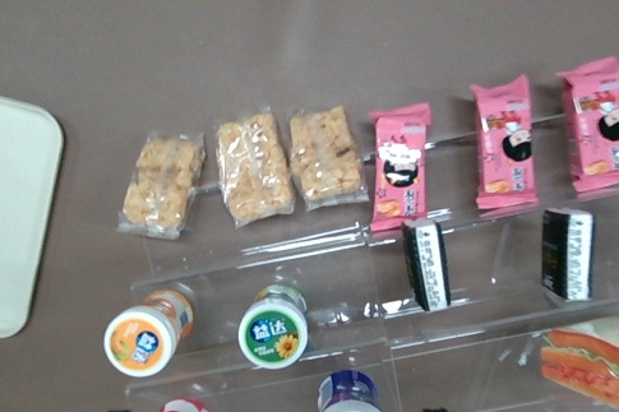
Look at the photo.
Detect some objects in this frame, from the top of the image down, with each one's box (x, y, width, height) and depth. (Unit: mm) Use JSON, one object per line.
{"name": "pink snack packet", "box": [471, 75, 66, 134], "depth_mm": 471}
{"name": "pink snack packet", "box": [370, 103, 61, 129], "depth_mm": 482}

